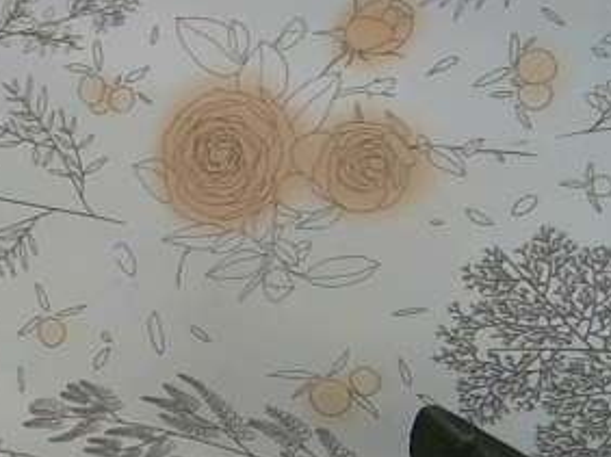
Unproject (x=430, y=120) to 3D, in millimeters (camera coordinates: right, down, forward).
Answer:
(34, -30, 250)

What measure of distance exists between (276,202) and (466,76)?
0.063m

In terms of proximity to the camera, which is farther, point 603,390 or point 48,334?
point 48,334

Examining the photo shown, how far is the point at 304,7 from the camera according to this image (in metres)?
0.258

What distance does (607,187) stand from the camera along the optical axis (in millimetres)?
242

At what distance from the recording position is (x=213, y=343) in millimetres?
252

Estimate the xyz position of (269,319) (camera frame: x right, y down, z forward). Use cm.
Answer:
(-1.1, 2.7, 25.0)

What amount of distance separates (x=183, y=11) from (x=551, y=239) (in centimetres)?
12.5

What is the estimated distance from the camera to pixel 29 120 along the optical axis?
26.7 cm

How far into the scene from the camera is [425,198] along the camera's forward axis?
0.813ft

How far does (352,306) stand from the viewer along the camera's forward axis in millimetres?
248

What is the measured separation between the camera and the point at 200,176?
25.7 cm

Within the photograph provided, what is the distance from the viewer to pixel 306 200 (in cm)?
25.2

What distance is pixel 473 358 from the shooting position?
24.2cm

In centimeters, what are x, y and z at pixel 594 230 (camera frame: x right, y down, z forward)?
(7.6, 0.1, 24.1)

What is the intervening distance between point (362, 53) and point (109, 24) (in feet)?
0.258

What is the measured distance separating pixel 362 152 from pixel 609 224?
2.68 inches

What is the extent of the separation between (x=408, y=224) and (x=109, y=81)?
101 mm

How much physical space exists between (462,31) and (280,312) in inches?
3.67

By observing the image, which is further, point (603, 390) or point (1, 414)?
point (1, 414)
